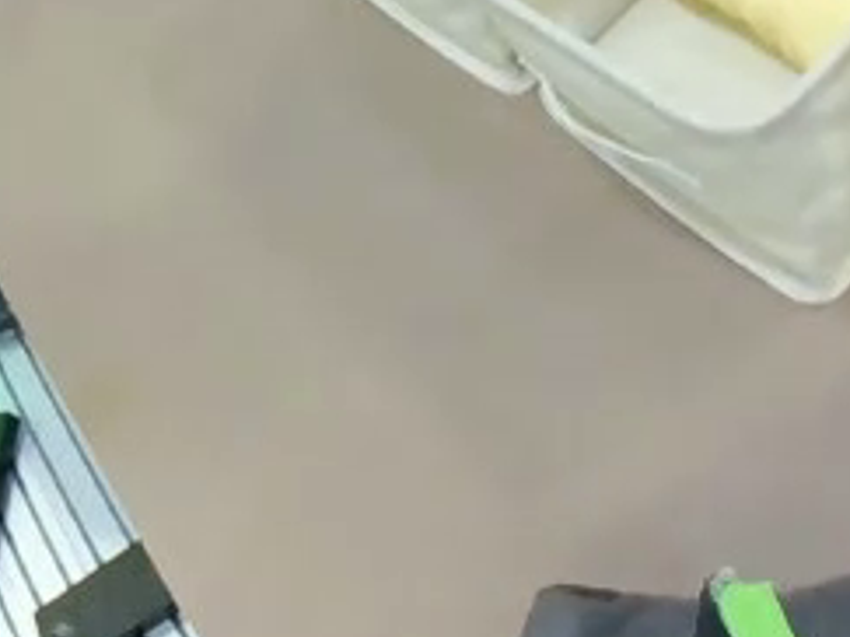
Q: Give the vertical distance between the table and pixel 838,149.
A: Roughly 9.5 cm.
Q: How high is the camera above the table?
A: Roughly 53.7 cm.
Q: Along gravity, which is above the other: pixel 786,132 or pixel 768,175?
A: Pixel 786,132.
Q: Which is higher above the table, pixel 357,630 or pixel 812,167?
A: Pixel 812,167.
